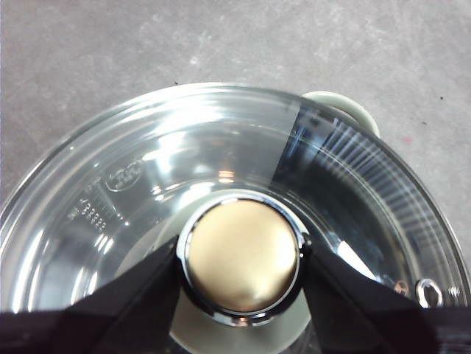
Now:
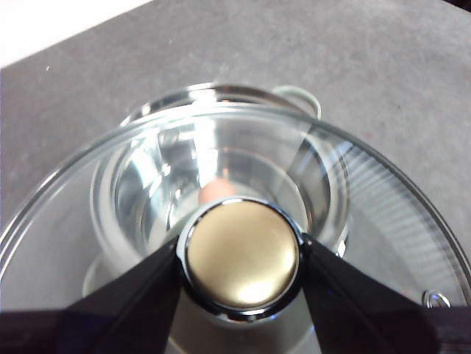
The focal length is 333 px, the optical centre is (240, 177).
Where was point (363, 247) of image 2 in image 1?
hidden
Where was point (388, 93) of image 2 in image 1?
[426, 77]
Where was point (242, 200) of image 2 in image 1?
moved
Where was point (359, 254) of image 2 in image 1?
hidden
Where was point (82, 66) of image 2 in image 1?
out of view
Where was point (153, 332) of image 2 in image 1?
on the gripper
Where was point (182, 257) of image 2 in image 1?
moved
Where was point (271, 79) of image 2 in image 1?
[272, 55]
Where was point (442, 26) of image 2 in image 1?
out of view
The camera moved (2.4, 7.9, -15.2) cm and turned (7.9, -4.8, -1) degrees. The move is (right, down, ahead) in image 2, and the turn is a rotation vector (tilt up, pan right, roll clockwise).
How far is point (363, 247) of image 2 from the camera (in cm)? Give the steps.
Match in image 1: hidden, so can't triangulate
Estimated depth ~ 42.3 cm
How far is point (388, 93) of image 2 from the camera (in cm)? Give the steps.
Match in image 1: (426, 77)
Lens distortion: small
With the camera's turn undone = (426, 77) rotated by (-7.9, 4.8, 1) degrees = (459, 125)
Disparity in x = 459 - 388 = 71 px
Pixels from centre = 459 - 240 = 219 px
Depth = (focal length * move right - pixels from centre * move ahead) / disparity = (333 * 2.4 - 219 * (-15.2)) / 71 = (799.2 - (-3328.8)) / 71 = 4128 / 71 = 58.1 cm
